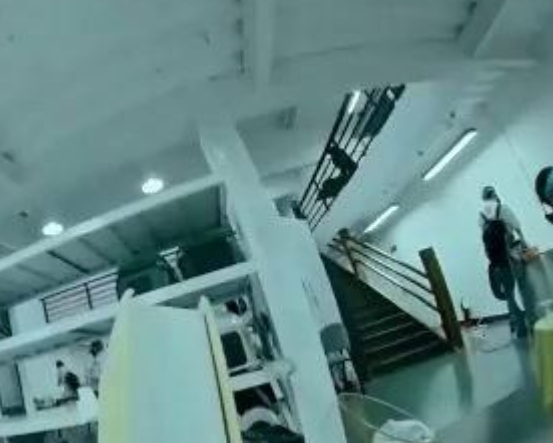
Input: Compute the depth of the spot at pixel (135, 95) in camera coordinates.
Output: 75.0 inches.
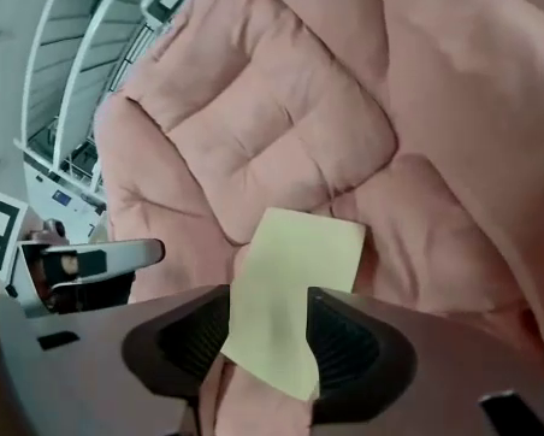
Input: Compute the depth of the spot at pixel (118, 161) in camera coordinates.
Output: 11.5 inches.
